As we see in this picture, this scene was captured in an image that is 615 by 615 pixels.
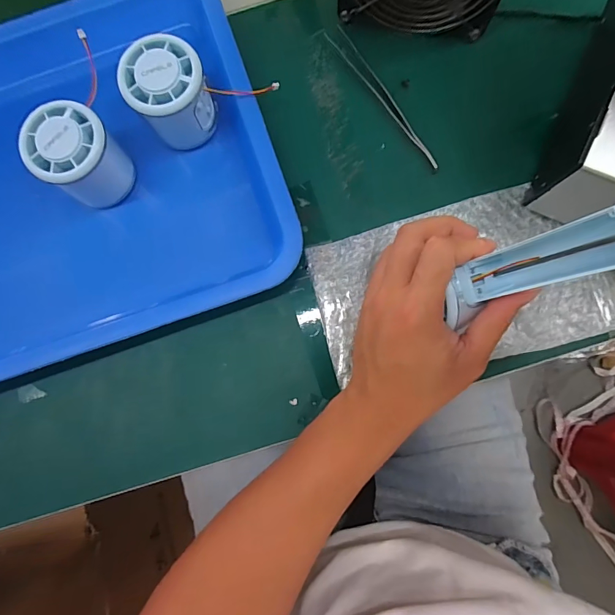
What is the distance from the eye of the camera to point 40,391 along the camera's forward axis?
32.7 centimetres

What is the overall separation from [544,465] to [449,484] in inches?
28.29

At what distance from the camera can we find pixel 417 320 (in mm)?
239

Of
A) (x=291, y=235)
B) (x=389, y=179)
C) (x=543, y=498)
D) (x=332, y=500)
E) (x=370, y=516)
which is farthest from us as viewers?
(x=543, y=498)

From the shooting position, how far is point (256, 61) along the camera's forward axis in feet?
1.132

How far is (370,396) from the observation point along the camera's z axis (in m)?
0.264

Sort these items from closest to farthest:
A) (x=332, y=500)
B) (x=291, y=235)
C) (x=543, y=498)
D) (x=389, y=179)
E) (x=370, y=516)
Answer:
(x=332, y=500) < (x=291, y=235) < (x=389, y=179) < (x=370, y=516) < (x=543, y=498)

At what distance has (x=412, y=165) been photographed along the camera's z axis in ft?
1.067

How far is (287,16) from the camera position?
1.138ft

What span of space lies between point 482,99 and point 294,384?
27.5cm

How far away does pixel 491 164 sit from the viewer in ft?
1.070

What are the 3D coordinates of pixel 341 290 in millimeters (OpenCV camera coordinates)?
(26, -13, 321)

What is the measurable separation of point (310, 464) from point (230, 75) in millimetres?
287

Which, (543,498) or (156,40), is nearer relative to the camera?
(156,40)

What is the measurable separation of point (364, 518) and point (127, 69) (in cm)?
42.7

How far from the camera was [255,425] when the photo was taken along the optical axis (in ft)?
1.026

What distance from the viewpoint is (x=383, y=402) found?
258mm

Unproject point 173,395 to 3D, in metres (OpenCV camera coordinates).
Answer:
(-0.105, 0.069, 0.325)

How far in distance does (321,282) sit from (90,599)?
1.682 ft

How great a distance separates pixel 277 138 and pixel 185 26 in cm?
12.3

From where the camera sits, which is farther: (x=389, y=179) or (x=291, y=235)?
(x=389, y=179)

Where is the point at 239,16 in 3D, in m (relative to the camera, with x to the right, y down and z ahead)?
(-0.057, -0.242, 0.346)

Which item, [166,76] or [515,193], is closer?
[166,76]
